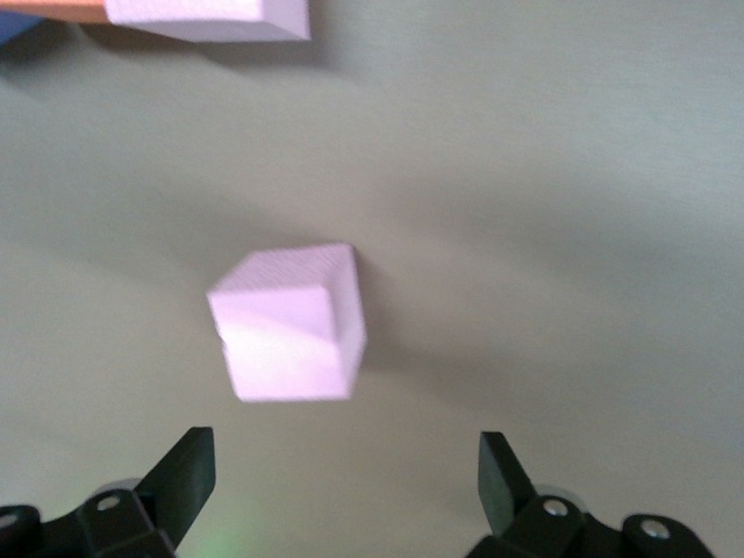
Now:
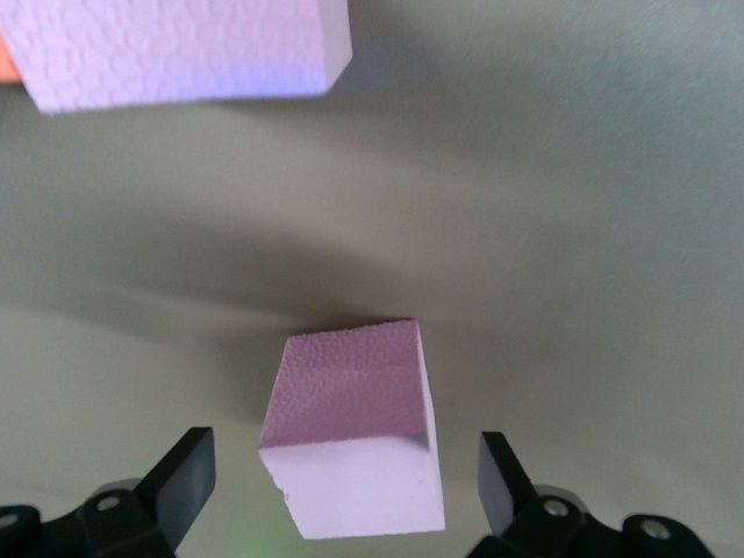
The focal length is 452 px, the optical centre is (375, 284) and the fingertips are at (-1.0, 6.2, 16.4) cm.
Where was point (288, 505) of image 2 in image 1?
[227, 359]
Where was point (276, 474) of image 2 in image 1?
[220, 325]
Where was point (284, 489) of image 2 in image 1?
[224, 339]
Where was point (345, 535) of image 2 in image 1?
[270, 396]
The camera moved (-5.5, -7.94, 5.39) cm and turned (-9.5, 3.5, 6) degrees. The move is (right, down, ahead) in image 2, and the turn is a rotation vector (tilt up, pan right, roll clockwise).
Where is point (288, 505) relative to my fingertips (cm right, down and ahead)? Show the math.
Same point in image 1: (227, 359)
Lens distortion: small
Corrected for the turn = (227, 359) rotated by (9.5, -3.5, -6) degrees = (203, 301)
Shift in y = 301 - 505 = -204 px
Pixels from centre = 301 - 284 = 17 px
Depth = (focal length · move down - pixels from centre · move ahead) / shift = (452 · (-7.94) - 17 · 5.39) / (-204) = (-3588.88 - 91.63) / (-204) = -3680.51 / (-204) = 18.0 cm
Right of the camera = (x - centre x) · depth / focal length = (288 - 375) · 18.0 / 452 = -3.5 cm
Down from the camera = (y - centre y) · depth / focal length = (505 - 284) · 18.0 / 452 = 8.8 cm
Offset = (right, down, depth) - fingertips = (-3.5, 8.8, 18.0) - (-1.0, 6.2, 16.4) = (-2.5, 2.6, 1.6) cm
If I closed now, would that point be between the fingertips? no
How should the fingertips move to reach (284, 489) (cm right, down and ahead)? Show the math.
Same point in image 1: (224, 339)
Lens distortion: small
Corrected for the turn = (224, 339) rotated by (9.5, -3.5, -6) degrees = (197, 281)
Shift in y = 281 - 489 = -208 px
Pixels from centre = 281 - 284 = -3 px
Depth = (focal length · move down - pixels from centre · move ahead) / shift = (452 · (-7.94) - (-3) · 5.39) / (-208) = (-3588.88 - (-16.17)) / (-208) = -3572.71 / (-208) = 17.2 cm
Right of the camera = (x - centre x) · depth / focal length = (284 - 375) · 17.2 / 452 = -3.5 cm
Down from the camera = (y - centre y) · depth / focal length = (489 - 284) · 17.2 / 452 = 7.8 cm
Offset = (right, down, depth) - fingertips = (-3.5, 7.8, 17.2) - (-1.0, 6.2, 16.4) = (-2.5, 1.6, 0.8) cm
If I closed now, would that point be between the fingertips? maybe
